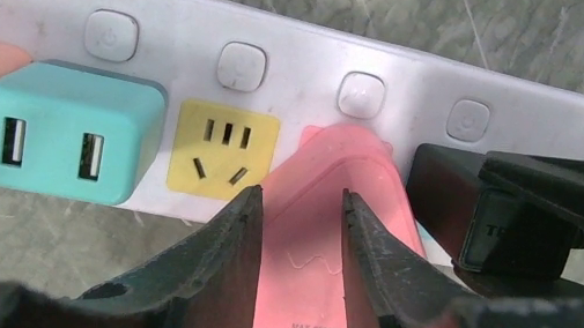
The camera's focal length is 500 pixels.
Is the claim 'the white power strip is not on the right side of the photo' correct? Yes.
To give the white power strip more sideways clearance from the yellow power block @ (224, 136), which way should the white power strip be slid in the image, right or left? Left.
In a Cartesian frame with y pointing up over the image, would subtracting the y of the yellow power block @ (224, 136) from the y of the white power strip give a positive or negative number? Positive.
